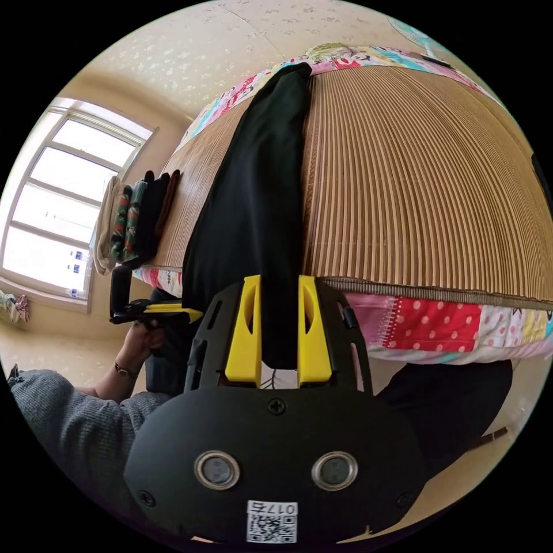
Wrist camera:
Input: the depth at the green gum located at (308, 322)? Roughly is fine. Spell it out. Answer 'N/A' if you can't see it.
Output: N/A
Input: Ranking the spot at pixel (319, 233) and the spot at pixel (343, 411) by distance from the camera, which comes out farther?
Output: the spot at pixel (319, 233)
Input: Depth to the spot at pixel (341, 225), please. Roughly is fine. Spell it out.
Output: sixteen centimetres
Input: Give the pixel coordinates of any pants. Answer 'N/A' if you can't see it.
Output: (259, 189)
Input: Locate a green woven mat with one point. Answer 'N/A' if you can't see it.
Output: N/A
